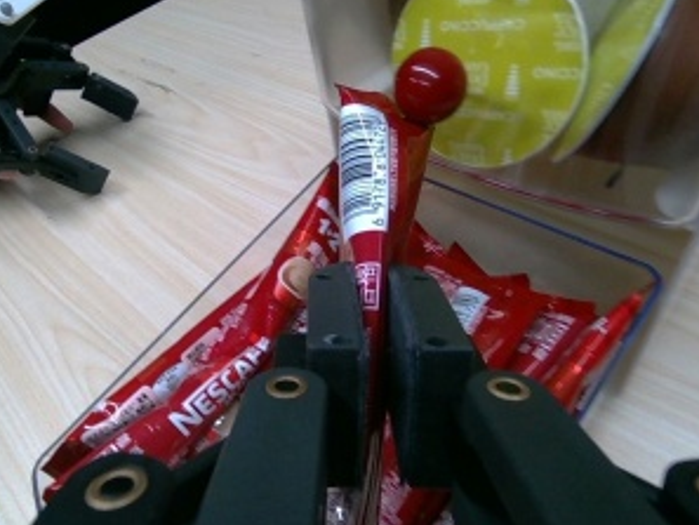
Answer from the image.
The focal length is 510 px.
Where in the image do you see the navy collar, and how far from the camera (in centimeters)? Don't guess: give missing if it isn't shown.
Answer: missing
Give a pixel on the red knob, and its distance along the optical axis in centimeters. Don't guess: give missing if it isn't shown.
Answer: (429,83), 11.8cm
